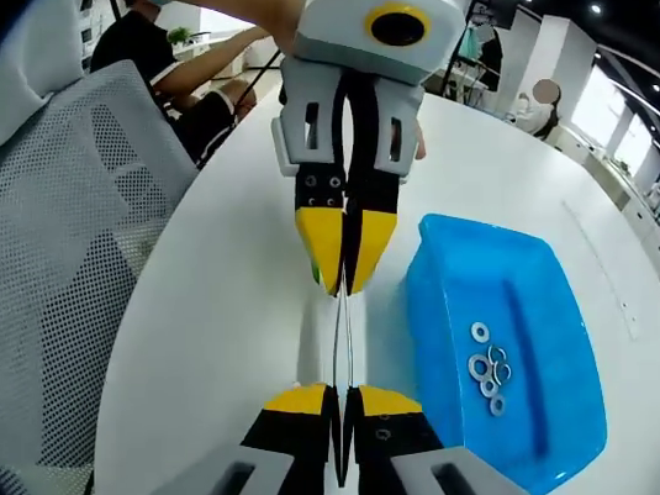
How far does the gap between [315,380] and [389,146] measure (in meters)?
0.134

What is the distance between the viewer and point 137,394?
4.10 inches

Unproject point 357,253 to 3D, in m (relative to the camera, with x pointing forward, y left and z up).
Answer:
(0.134, -0.014, -0.003)

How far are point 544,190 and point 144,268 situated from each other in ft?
1.871

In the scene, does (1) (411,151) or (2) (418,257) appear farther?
(2) (418,257)

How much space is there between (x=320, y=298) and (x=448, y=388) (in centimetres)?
9.5

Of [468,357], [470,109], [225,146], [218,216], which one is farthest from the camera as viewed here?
[470,109]

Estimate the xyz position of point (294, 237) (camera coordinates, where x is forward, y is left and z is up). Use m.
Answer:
(0.196, 0.027, 0.008)

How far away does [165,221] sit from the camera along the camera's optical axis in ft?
0.746

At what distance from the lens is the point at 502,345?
149mm

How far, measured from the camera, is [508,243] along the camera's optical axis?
160 millimetres

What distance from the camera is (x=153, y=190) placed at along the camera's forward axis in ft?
0.698

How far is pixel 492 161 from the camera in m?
0.367

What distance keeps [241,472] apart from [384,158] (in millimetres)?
144

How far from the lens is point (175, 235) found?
0.186 m

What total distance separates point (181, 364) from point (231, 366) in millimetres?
32

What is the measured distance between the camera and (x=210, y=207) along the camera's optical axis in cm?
21.0

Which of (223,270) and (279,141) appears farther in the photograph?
(223,270)

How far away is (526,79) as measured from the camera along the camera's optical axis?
2.486 metres

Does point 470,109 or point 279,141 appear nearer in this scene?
point 279,141

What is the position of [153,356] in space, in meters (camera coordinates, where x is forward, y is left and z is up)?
(0.123, 0.109, -0.063)

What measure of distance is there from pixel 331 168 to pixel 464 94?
2.428 metres

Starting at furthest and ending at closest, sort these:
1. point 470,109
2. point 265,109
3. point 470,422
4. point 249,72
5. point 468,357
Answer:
point 249,72, point 470,109, point 265,109, point 468,357, point 470,422
